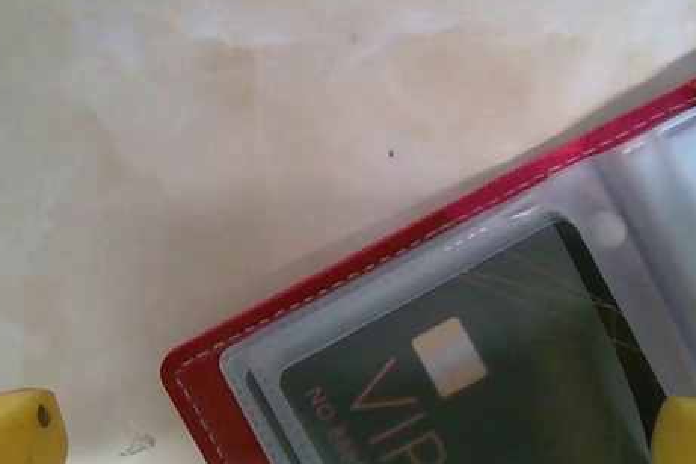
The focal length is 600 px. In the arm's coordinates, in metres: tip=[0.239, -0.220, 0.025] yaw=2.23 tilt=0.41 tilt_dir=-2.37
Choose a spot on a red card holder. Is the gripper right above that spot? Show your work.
Red card holder: pixel (192, 375)
Going straight down, the gripper lands at: (358, 415)
Gap right in the image ≈ -0.030 m
Gap up in the image ≈ 0.003 m
Image right, in the arm's axes = (cos(yaw), sin(yaw)) = (cos(2.23), sin(2.23)) = (-0.612, 0.790)
Image up, in the arm's axes = (-sin(yaw), cos(yaw)) = (-0.790, -0.612)
Move = gap right × image right + gap up × image up = -0.030 × (-0.612, 0.790) + 0.003 × (-0.790, -0.612) = (0.016, -0.026) m
Target = tip + move = (0.239, -0.220) + (0.016, -0.026) = (0.255, -0.246) m
Length of the move = √(0.016² + (-0.026)²) = 0.031 m
Lined up (within 0.02 m)? 0.031 ≥ 0.02, so no
